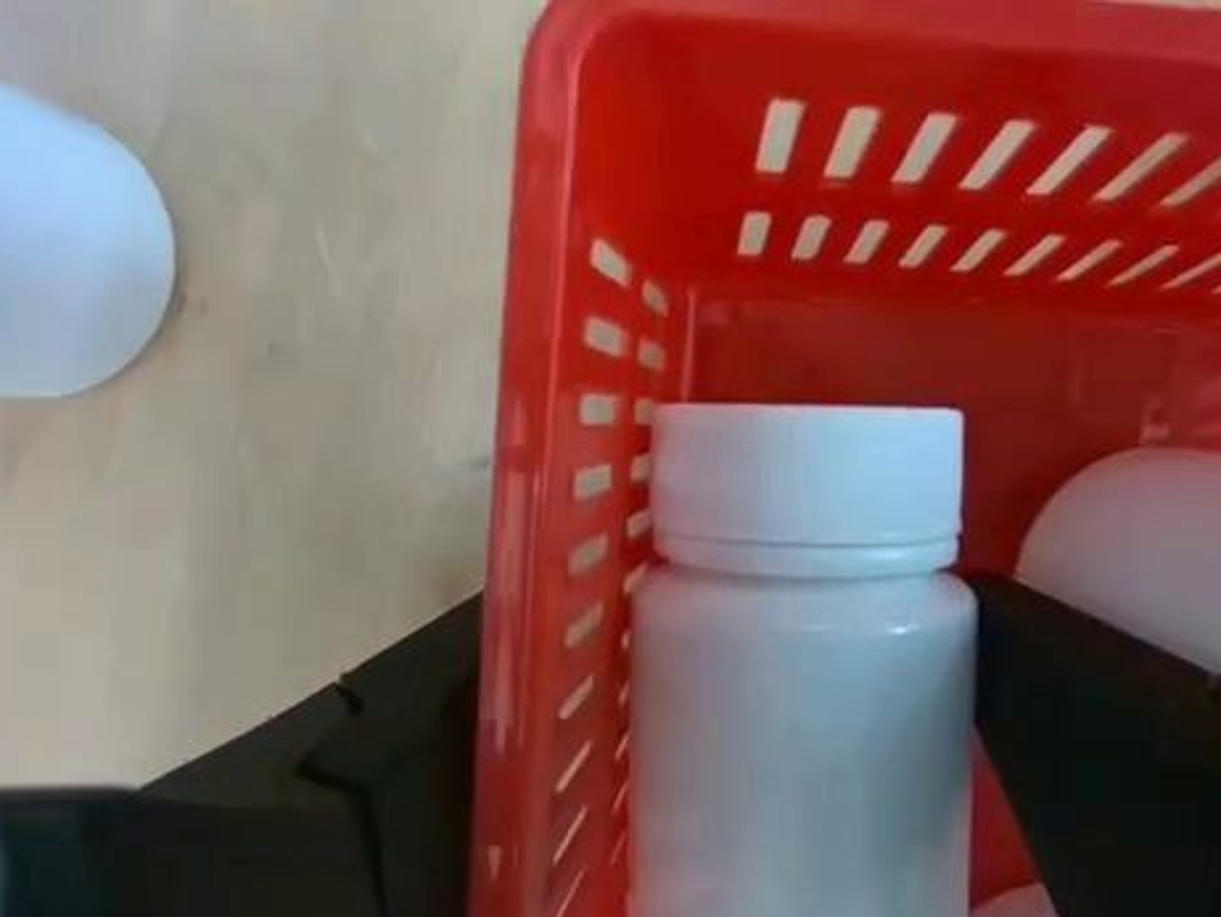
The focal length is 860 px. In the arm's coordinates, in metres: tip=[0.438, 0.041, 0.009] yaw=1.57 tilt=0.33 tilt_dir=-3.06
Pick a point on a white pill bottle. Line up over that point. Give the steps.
White pill bottle: pixel (802, 688)
Where the gripper would land: (773, 614)
Gap right in the picture ~ 0.001 m
Gap up in the picture ~ -0.002 m
Picture right, in the arm's axes = (cos(yaw), sin(yaw)) = (cos(1.57), sin(1.57)) = (0.001, 1.000)
Picture up, in the arm's axes = (-sin(yaw), cos(yaw)) = (-1.000, 0.001)
Move = gap right * picture right + gap up * picture up = 0.001 * (0.001, 1.000) + (-0.002) * (-1.000, 0.001) = (0.002, 0.001) m
Target = tip + move = (0.438, 0.041) + (0.002, 0.001) = (0.440, 0.042) m
Length of the move = sqrt(0.002**2 + 0.001**2) = 0.002 m
Already lined up (within 0.02 m)? 0.002 < 0.02, so yes
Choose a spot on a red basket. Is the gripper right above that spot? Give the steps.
Red basket: pixel (566, 397)
Where the gripper would land: (773, 614)
Gap right in the picture ~ -0.020 m
Gap up in the picture ~ 0.026 m
Picture right, in the arm's axes = (cos(yaw), sin(yaw)) = (cos(1.57), sin(1.57)) = (0.001, 1.000)
Picture up, in the arm's axes = (-sin(yaw), cos(yaw)) = (-1.000, 0.001)
Move = gap right * picture right + gap up * picture up = -0.020 * (0.001, 1.000) + 0.026 * (-1.000, 0.001) = (-0.026, -0.020) m
Target = tip + move = (0.438, 0.041) + (-0.026, -0.020) = (0.412, 0.021) m
Length of the move = sqrt((-0.026)**2 + (-0.020)**2) = 0.033 m
Lined up (within 0.02 m)? 0.033 >= 0.02, so no
